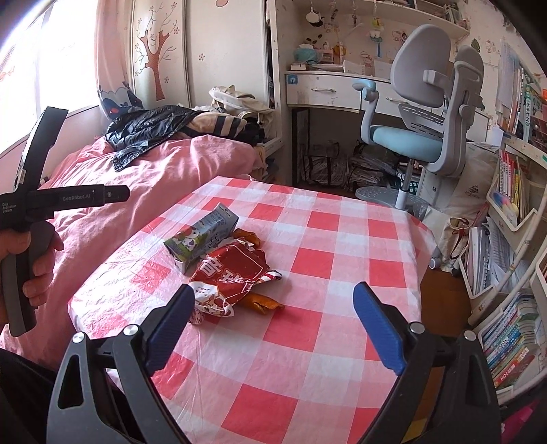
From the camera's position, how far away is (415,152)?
52.4 centimetres

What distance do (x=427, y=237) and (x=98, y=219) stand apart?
0.723 metres

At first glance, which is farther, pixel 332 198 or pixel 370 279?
pixel 332 198

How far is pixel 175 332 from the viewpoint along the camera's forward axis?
0.081m

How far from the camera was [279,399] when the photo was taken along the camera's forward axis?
0.499 feet

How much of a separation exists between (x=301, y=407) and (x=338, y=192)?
1393 mm

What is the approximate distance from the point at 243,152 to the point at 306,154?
32.74 inches

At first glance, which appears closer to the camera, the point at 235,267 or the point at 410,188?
the point at 235,267

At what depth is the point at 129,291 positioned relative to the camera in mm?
255

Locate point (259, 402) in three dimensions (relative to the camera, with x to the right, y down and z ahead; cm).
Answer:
(-1.3, 16.5, 15.0)

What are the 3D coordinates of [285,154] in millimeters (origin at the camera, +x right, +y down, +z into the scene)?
(74, -464, 1243)

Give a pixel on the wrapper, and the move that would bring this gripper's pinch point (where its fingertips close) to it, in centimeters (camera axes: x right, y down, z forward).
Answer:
(232, 273), offset (-5.4, 2.1, 14.0)

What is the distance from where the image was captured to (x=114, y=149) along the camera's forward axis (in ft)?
2.992

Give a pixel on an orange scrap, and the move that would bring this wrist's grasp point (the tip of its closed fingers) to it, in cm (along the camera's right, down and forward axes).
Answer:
[262, 302], offset (-1.4, 4.7, 10.1)

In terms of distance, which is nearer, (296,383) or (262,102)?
(296,383)

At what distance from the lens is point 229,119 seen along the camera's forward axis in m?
0.745

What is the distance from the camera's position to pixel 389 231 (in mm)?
347

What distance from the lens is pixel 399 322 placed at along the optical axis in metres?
0.071

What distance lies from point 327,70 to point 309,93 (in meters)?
0.184
